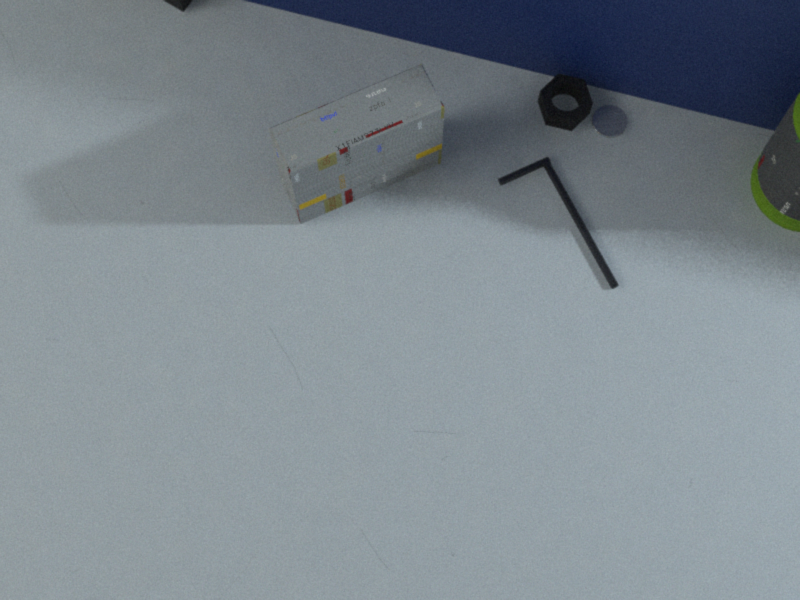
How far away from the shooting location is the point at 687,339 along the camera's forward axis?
0.681 m

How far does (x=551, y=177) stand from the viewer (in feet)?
2.314

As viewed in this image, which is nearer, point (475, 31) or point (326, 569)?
point (326, 569)

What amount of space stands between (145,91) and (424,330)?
207mm

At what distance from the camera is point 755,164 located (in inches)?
27.70

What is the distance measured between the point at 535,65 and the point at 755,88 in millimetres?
119

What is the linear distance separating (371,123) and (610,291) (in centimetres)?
15.7

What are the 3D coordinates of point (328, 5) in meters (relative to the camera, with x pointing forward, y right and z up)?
(0.721, -0.039, 0.163)

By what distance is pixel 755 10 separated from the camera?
61.4 centimetres

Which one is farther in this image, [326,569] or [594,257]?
[594,257]

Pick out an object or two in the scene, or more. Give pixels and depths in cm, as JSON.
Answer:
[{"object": "coin", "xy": [609, 121], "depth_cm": 71.6}, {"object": "hex key", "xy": [570, 209], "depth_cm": 69.9}]

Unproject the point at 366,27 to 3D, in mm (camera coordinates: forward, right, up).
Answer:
(732, -19, 153)

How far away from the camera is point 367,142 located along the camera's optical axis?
0.642 metres

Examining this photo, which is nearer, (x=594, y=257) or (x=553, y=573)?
(x=553, y=573)

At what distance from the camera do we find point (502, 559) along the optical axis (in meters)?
0.647

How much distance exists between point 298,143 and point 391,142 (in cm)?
4.8

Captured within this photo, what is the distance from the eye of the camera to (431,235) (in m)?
0.699

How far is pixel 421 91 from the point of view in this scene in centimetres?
64.6
